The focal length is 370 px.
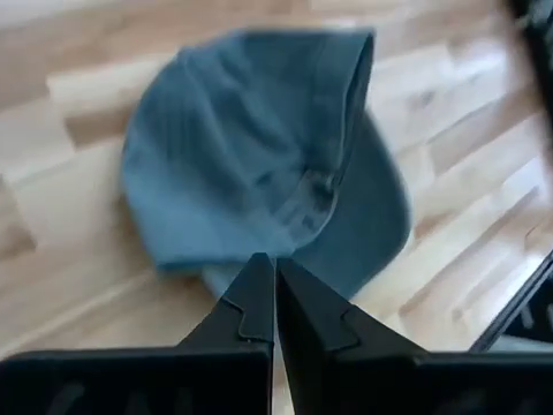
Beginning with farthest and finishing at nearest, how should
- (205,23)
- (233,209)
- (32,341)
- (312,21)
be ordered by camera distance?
(312,21) > (205,23) > (233,209) > (32,341)

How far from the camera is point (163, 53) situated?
24.8cm

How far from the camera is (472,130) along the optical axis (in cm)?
46.8

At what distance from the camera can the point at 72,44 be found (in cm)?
21.4

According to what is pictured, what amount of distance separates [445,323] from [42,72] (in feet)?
1.366

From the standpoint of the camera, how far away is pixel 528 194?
0.534m

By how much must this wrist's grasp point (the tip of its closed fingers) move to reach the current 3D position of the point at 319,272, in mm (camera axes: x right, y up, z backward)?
(30, -29, -175)

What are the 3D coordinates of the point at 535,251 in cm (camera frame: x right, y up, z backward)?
(35.3, -6.1, -53.0)

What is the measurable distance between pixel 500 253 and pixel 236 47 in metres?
0.412

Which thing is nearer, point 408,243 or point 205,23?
point 205,23

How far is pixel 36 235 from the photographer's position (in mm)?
194

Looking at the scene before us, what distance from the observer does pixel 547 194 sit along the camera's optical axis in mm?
569

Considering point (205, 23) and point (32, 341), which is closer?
point (32, 341)

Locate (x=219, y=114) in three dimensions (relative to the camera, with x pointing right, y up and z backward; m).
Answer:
(-0.038, 0.061, -0.243)

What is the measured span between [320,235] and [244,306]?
213mm

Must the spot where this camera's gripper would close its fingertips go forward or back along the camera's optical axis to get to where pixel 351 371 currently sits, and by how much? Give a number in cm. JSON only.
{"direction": "back", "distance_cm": 5.8}

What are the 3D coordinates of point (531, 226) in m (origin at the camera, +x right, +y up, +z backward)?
(0.348, -0.026, -0.531)

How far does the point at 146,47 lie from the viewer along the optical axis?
9.50 inches

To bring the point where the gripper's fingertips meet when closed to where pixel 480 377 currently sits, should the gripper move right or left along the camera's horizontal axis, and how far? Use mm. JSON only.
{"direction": "right", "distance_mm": 17}

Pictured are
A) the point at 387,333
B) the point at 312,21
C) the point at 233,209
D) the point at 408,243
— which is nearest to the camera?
the point at 387,333

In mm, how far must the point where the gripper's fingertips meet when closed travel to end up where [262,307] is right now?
38

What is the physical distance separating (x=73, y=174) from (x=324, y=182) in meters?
0.168

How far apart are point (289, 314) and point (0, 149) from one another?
192 mm

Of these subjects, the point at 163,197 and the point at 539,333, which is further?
the point at 539,333

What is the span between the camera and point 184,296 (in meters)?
0.240

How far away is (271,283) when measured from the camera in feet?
0.277

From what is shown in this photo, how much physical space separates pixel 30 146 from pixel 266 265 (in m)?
0.175
